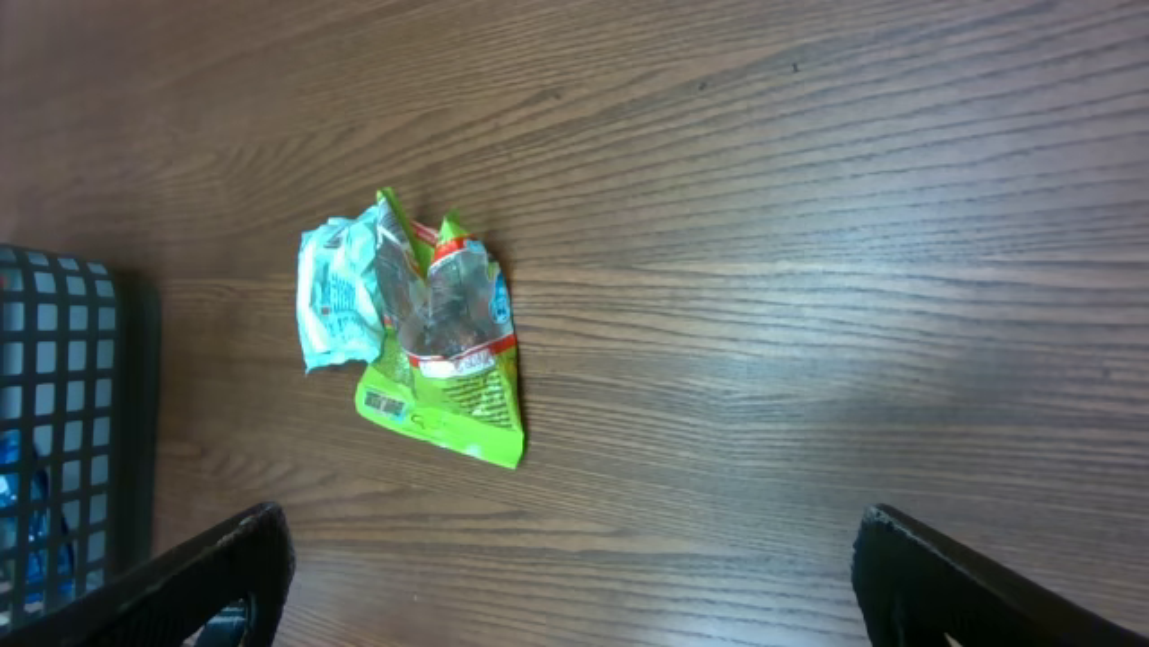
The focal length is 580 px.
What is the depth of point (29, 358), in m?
0.491
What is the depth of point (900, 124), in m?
0.299
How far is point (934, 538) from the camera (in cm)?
7.8
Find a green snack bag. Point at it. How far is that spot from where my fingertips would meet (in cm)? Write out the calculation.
Where the fingertips would meet: at (567, 534), depth ≈ 9.5 cm
Green snack bag: at (437, 392), depth ≈ 38.2 cm
Ahead = object depth − fingertip depth = 38.2 − 9.5 = 28.7 cm
Right of the fingertips ≈ -8.6 cm
Down from the fingertips ≈ 1.2 cm
Distance = √(ahead² + right² + down²) = √(28.7² + (-8.6)² + 1.2²) = 30.0 cm
